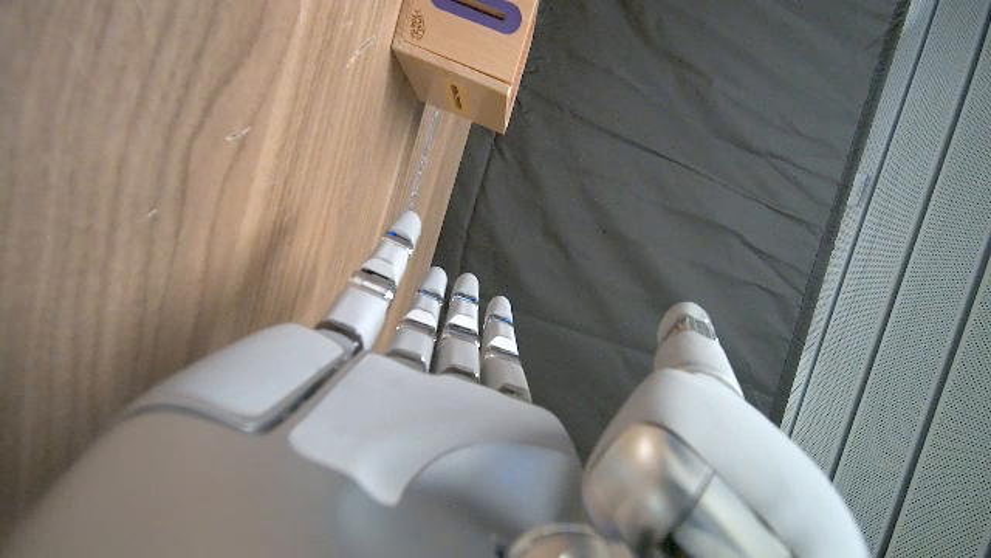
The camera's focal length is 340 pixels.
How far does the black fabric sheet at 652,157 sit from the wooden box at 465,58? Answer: Approximately 589 millimetres
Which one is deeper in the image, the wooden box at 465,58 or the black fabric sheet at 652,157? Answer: The black fabric sheet
